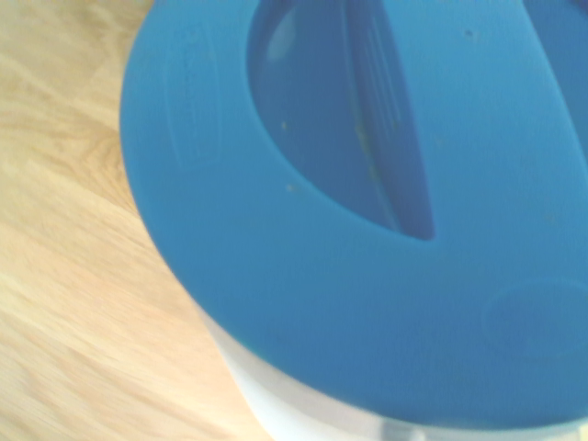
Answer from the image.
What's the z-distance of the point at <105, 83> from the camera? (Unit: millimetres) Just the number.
450

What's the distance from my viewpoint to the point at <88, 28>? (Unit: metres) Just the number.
0.462

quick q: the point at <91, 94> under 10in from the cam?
No

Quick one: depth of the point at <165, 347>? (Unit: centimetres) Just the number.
40.0

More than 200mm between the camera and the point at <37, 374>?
Yes

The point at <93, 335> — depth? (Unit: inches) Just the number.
15.6

